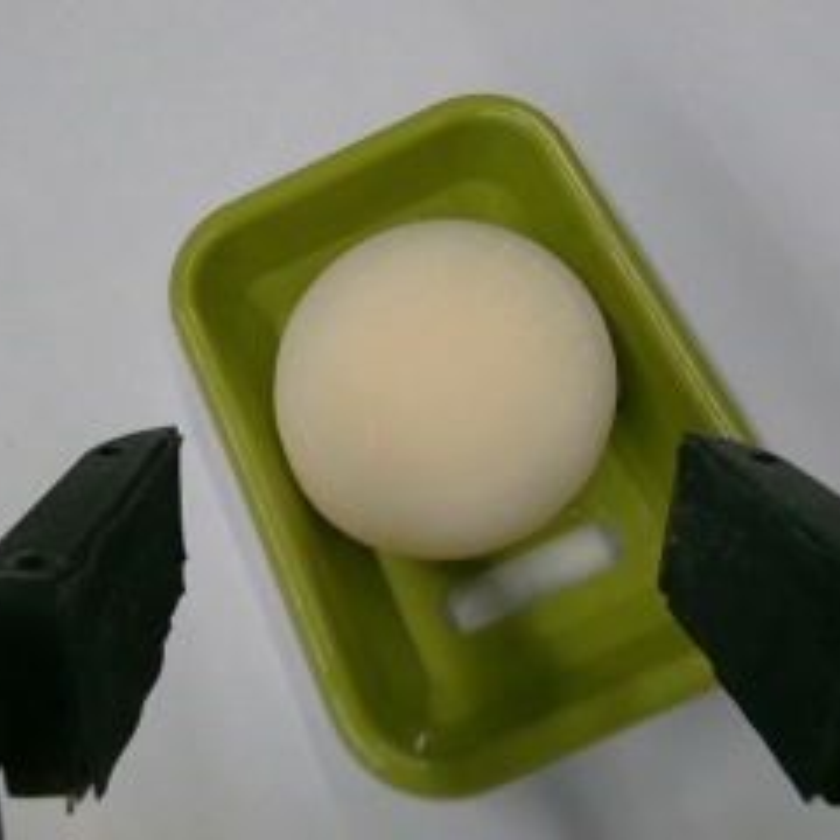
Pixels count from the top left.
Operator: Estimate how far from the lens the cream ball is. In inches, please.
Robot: around 5.4 in
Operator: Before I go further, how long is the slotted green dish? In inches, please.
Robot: around 5.0 in
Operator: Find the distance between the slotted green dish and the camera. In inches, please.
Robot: around 6.1 in
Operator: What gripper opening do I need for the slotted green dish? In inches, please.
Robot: around 3.5 in
